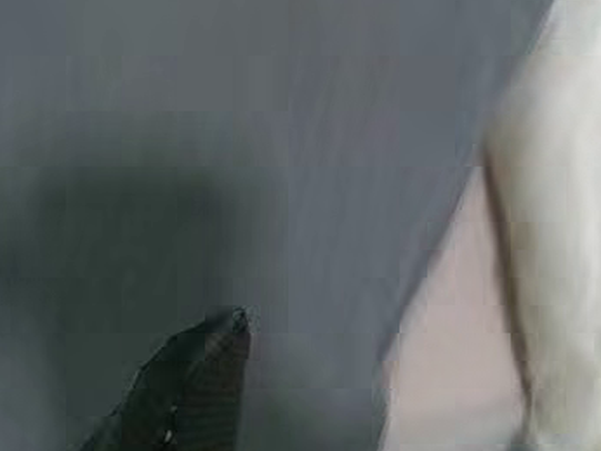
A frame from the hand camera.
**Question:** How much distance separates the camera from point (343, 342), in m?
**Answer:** About 0.187 m from the camera.

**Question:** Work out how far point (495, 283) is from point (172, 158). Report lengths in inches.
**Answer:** My estimate is 5.8 in.

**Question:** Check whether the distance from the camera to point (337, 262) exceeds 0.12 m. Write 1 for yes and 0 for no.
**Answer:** 1

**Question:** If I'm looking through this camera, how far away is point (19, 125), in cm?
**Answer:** Looks like 17.7 cm.

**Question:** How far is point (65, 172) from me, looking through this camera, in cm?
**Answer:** 17.6 cm from the camera.

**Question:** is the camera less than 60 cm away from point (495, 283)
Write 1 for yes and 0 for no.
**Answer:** 1

